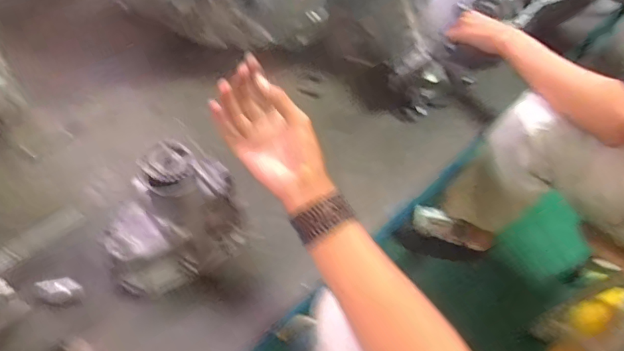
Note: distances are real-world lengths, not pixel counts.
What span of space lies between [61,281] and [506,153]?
71.1 centimetres

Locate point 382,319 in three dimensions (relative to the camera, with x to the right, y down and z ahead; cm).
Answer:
(7.3, 15.0, 48.7)

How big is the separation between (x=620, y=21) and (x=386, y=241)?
725mm

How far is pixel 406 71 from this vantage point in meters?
0.827

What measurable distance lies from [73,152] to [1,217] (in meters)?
0.148

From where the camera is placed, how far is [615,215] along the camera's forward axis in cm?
85.7

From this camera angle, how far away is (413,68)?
2.679ft

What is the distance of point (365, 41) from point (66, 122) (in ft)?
1.915

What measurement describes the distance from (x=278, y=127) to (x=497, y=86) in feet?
2.023

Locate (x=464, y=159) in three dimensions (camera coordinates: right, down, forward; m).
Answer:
(0.289, -0.030, 0.886)

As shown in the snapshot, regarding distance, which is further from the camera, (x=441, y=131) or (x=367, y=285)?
(x=441, y=131)

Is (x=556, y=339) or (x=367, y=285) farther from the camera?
(x=556, y=339)

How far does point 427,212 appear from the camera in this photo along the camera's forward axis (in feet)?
3.669

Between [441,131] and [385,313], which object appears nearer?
[385,313]

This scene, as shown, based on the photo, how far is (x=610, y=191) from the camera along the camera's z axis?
828 millimetres

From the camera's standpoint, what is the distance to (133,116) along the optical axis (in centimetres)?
85.6

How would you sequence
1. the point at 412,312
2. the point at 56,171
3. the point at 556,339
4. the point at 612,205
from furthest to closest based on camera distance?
1. the point at 556,339
2. the point at 612,205
3. the point at 56,171
4. the point at 412,312

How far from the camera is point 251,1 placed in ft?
2.883

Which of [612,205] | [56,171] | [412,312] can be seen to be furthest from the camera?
[612,205]

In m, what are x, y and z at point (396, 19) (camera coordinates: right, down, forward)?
(0.147, -0.274, 0.822)

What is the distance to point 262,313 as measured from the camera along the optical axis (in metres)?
0.628

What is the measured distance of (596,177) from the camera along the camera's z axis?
817 millimetres

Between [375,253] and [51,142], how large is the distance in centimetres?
57.3
